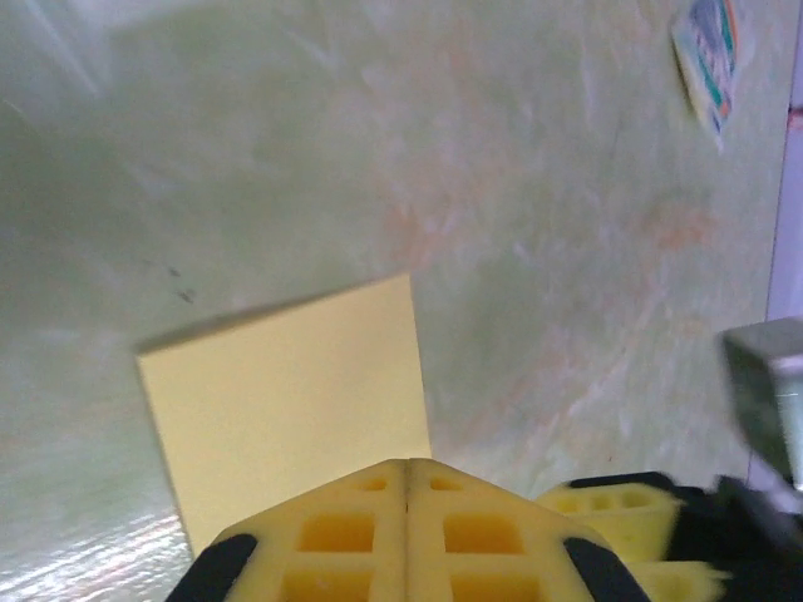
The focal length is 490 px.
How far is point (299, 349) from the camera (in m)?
0.163
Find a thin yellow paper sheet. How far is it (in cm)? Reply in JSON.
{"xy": [274, 406], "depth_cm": 15.9}
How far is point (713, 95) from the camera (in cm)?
33.6
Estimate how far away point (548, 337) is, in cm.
25.9
